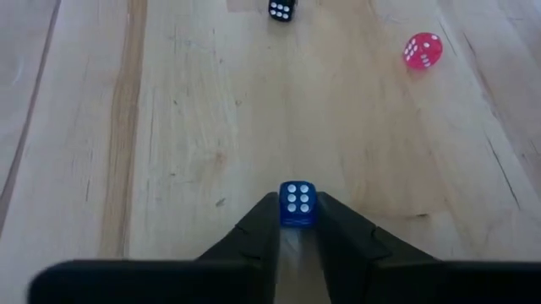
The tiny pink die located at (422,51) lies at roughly 14 centimeters from the camera.
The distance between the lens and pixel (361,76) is 14 centimeters.
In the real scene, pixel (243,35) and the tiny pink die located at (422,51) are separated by 9 centimeters, point to point.
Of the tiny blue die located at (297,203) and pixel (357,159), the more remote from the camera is pixel (357,159).
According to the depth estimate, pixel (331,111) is 13 centimeters from the camera.
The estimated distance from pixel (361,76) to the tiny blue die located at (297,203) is 8 centimeters.
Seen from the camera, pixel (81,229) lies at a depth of 10 centimeters.
